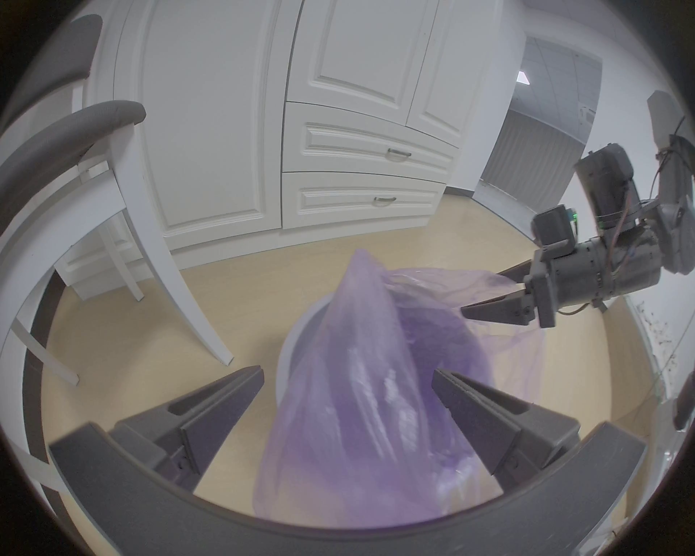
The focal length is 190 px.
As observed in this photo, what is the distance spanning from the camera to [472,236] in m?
1.081

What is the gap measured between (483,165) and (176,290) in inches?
109.05

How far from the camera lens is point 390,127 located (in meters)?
0.487

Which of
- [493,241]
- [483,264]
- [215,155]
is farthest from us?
[493,241]

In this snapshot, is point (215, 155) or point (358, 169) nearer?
point (215, 155)

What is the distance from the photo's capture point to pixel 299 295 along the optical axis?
0.508 meters

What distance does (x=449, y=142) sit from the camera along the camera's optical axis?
24.75 inches

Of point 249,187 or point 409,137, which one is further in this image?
point 409,137

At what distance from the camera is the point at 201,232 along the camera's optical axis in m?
0.439

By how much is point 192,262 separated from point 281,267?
293mm

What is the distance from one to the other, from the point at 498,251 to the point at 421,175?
803 mm

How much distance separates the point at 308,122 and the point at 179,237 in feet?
1.515

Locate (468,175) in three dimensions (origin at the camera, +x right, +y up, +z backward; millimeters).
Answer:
(1378, 1172, -1733)

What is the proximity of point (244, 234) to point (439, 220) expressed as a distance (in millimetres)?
1136

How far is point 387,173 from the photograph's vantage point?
2.017ft

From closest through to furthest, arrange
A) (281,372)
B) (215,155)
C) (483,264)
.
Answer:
(281,372)
(215,155)
(483,264)

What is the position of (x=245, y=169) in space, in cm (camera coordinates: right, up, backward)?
(-25.6, 27.3, -39.6)

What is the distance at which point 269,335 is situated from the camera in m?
0.406

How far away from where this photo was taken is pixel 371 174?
0.589 m

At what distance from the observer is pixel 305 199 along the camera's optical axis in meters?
0.543

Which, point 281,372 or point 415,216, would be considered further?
point 415,216

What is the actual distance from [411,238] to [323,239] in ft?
1.410

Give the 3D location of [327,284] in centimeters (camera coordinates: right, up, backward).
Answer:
(-5.8, -1.7, -55.6)
